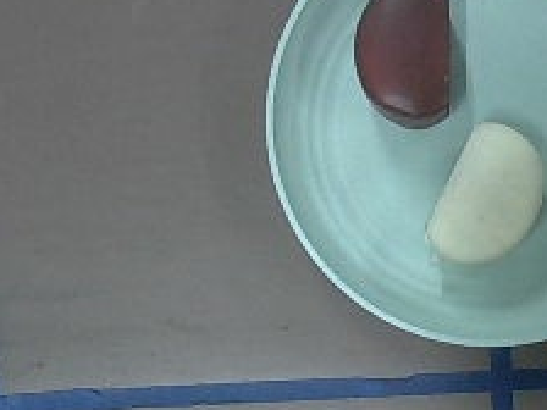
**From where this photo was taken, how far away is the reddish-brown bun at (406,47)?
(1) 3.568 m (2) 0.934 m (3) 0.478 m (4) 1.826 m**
3

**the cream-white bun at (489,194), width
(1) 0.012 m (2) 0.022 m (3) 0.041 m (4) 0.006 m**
3

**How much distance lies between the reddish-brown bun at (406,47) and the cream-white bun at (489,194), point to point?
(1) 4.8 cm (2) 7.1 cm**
2

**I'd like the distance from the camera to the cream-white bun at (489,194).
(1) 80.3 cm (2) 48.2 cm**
2

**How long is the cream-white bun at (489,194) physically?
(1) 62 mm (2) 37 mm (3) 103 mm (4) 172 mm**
1

